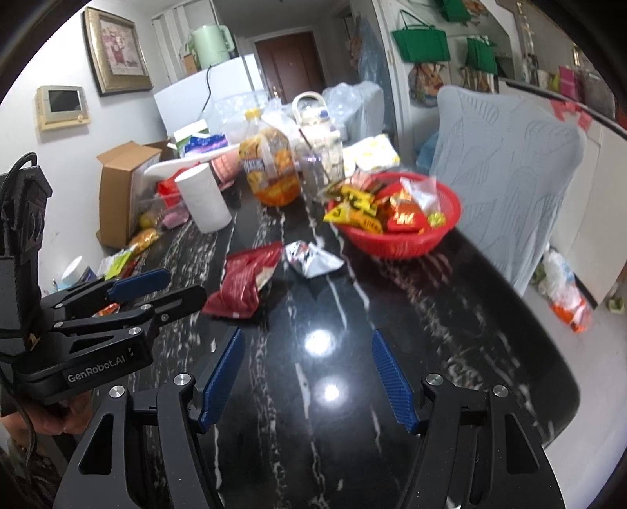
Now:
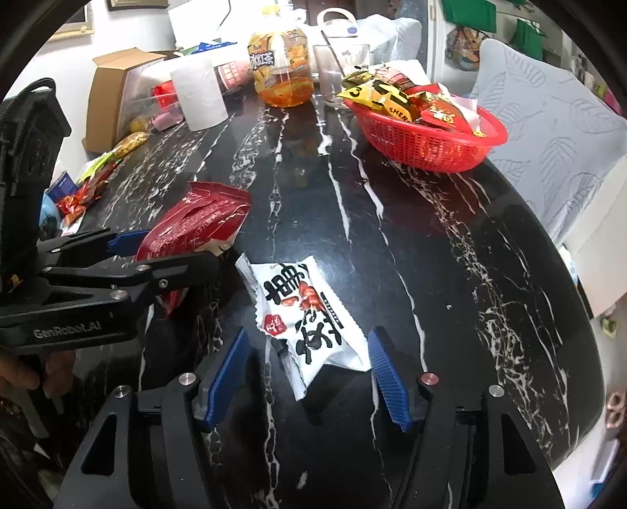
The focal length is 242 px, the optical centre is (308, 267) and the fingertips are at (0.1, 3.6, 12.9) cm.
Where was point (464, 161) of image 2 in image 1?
[425, 249]
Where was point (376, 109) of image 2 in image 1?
[354, 225]
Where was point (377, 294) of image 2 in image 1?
[369, 366]
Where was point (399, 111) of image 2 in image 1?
[371, 222]
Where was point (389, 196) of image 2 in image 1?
[372, 290]
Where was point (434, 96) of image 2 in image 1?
[396, 199]
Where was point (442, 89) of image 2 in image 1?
[403, 183]
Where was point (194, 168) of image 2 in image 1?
[217, 276]
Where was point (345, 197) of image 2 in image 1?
[340, 297]
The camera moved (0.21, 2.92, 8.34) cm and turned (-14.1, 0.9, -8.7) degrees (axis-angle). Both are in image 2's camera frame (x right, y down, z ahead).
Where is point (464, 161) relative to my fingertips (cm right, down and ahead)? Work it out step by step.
Same point in image 1: (425, 249)
Lens distortion: too large to triangulate
Depth ≈ 16.9 cm
Right of the camera ≈ 14.0 cm
Down from the camera ≈ -9.6 cm
Offset = (right, down, depth) - fingertips = (14.0, -9.6, 16.9) - (0.1, 3.6, 12.9) = (13.9, -13.2, 4.0) cm
If I closed now, would that point be between the fingertips? no
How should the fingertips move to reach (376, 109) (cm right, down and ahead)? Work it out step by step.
Same point in image 1: (354, 225)
Lens distortion: too large to triangulate
Depth ≈ 16.8 cm
Right of the camera ≈ 5.7 cm
Down from the camera ≈ -13.4 cm
Offset = (right, down, depth) - fingertips = (5.7, -13.4, 16.8) - (0.1, 3.6, 12.9) = (5.6, -17.0, 3.9) cm
If I closed now, would that point be between the fingertips? no
